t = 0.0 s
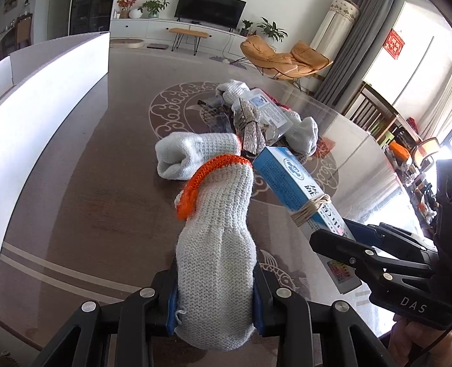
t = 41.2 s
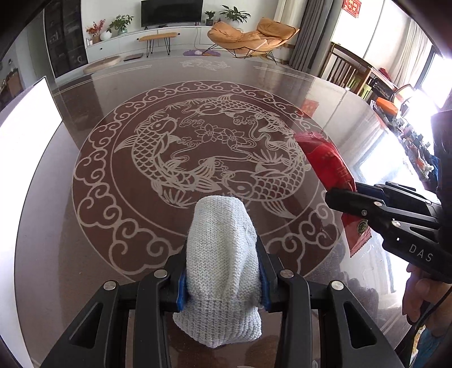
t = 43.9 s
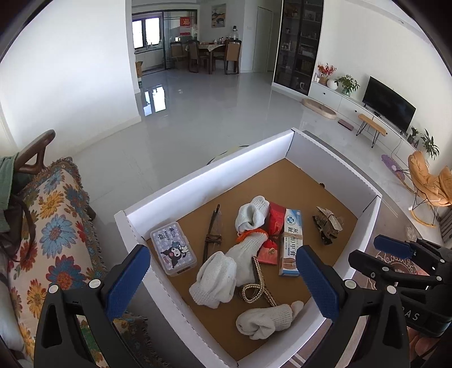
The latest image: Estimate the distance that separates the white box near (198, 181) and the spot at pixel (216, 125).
About 61.8 inches.
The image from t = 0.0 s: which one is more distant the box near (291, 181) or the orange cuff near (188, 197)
Probably the box.
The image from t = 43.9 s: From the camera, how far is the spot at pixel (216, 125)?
The spot at pixel (216, 125) sits about 67.8 inches away.
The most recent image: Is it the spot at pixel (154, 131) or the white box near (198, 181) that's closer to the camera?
The white box near (198, 181), it seems.
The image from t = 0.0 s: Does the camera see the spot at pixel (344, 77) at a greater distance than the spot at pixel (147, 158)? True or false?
true
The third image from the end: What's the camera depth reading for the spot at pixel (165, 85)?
13.7 inches or so.
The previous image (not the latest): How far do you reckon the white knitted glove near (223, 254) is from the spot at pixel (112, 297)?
Roughly 2.4 inches.
